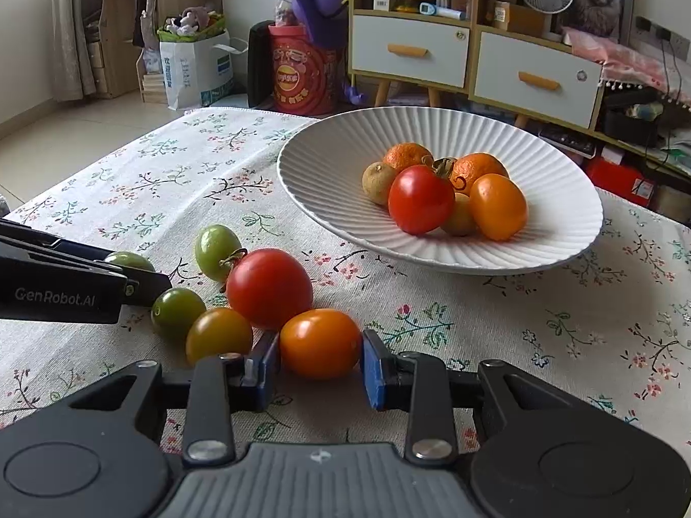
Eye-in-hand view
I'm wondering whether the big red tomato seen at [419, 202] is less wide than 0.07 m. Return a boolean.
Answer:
true
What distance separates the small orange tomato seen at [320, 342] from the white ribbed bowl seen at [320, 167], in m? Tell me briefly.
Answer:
Straight line: 0.143 m.
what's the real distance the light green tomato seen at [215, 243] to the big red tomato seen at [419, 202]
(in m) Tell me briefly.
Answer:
Just about 0.106 m.
